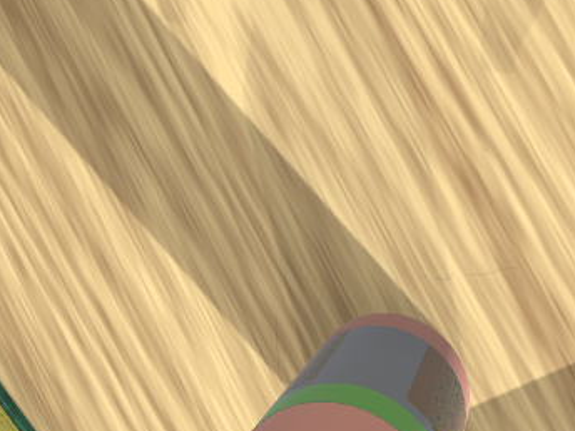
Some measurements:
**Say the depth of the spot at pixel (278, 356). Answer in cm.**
29.0 cm

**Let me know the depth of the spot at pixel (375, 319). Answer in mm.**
273 mm

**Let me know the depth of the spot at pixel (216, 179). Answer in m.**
0.288 m

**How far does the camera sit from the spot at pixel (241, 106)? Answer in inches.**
11.1 in

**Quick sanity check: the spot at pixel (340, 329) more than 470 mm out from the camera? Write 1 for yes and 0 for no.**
0

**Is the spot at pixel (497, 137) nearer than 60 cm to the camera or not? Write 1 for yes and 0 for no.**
1

